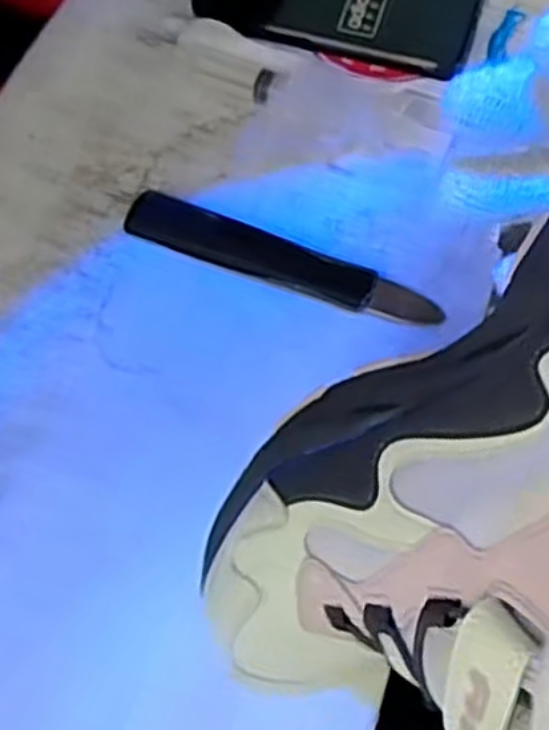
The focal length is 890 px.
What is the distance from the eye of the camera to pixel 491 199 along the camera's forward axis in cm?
24.8

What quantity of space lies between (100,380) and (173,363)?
35 mm

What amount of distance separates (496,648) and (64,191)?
0.365 m

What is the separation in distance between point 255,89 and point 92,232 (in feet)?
0.405

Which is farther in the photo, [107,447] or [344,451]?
[107,447]

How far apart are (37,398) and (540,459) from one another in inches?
11.26

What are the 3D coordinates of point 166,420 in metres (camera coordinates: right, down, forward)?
(-0.050, 0.025, 0.435)

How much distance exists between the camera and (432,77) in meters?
0.498

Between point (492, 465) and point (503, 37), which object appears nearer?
point (492, 465)

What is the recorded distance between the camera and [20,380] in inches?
17.31

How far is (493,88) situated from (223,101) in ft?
1.008

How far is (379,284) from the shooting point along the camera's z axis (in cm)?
44.3

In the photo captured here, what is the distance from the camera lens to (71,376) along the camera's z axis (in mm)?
441

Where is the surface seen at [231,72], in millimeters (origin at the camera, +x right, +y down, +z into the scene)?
(-24, -169, 504)

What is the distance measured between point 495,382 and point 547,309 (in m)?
0.024

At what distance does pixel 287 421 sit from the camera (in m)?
0.327

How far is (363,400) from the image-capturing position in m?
0.296

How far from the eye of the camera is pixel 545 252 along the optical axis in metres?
0.247

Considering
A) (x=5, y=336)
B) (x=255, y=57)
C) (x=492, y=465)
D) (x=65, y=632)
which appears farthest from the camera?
(x=255, y=57)

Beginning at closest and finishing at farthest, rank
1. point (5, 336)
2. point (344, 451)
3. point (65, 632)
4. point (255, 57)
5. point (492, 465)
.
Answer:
point (492, 465) < point (344, 451) < point (65, 632) < point (5, 336) < point (255, 57)

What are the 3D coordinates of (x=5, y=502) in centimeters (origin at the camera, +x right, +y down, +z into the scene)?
(-11.9, 6.0, 41.7)

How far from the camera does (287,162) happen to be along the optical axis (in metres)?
0.483

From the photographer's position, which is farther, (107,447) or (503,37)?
(503,37)
